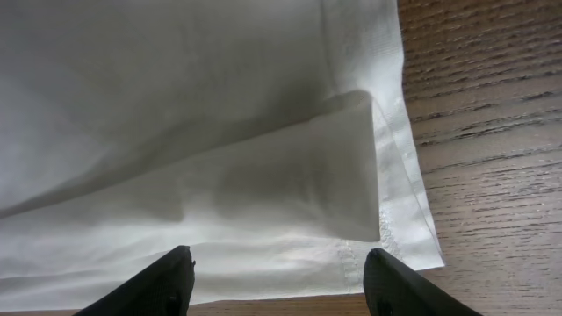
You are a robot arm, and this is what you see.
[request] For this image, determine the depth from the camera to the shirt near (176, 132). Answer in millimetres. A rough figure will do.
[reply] 119
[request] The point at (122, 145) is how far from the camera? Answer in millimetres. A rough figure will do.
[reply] 128
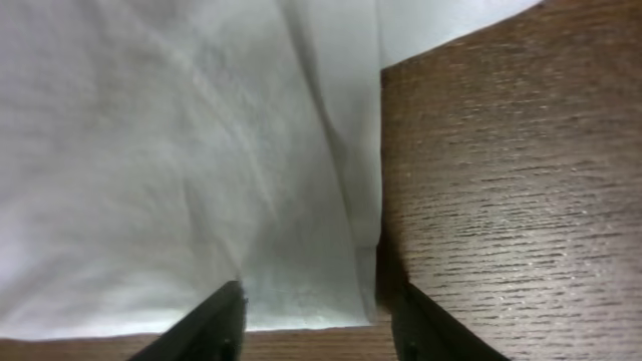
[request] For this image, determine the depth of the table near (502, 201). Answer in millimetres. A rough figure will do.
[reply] 84
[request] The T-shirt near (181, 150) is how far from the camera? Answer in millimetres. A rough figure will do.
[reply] 89
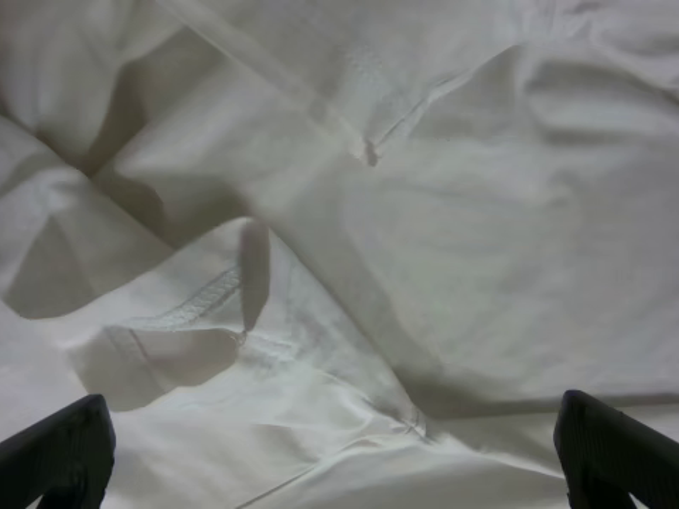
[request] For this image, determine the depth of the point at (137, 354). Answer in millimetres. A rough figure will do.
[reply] 163
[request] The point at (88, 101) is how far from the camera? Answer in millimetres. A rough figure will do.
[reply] 144
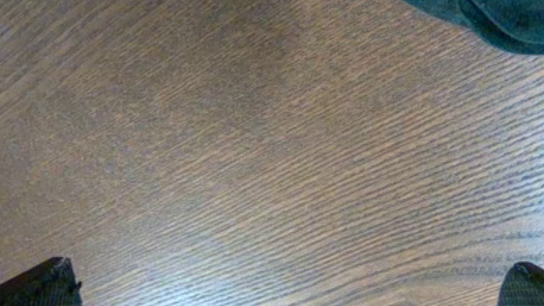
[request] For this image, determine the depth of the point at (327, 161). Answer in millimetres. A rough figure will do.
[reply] 195
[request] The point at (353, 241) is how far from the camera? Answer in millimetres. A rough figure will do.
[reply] 203
